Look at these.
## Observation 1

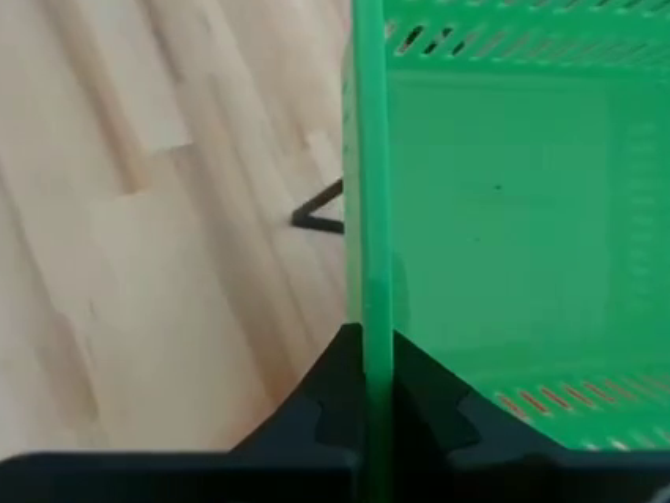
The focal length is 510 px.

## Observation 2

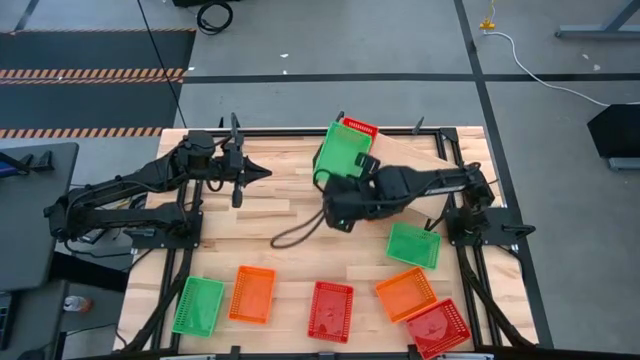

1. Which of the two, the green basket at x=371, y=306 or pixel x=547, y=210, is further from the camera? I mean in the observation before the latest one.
Pixel x=547, y=210.
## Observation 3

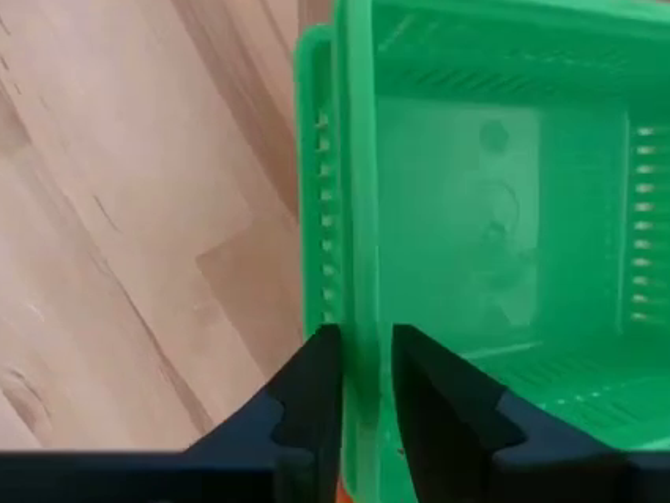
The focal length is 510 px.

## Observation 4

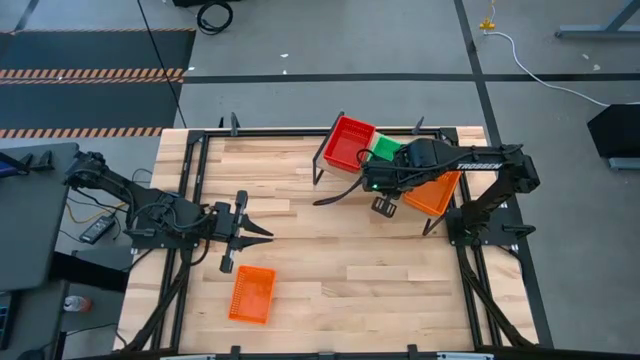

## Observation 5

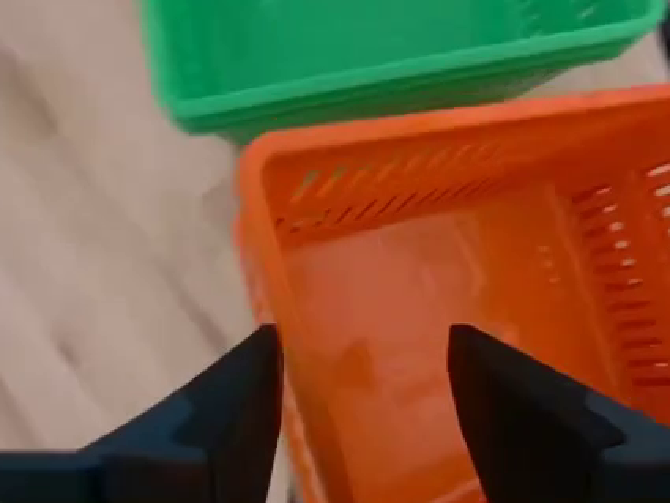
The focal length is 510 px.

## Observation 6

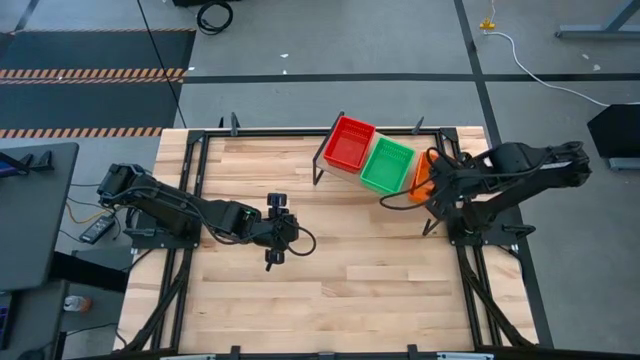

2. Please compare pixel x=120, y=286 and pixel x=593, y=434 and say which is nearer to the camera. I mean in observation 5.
Pixel x=593, y=434.
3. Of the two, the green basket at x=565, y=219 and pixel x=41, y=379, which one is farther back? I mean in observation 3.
Pixel x=41, y=379.
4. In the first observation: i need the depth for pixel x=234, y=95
42.9 centimetres.
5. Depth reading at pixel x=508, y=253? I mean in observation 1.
22.9 centimetres.
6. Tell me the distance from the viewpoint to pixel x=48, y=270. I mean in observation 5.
34.9 centimetres.
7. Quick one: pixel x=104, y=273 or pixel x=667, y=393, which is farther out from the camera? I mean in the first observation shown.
Pixel x=104, y=273.
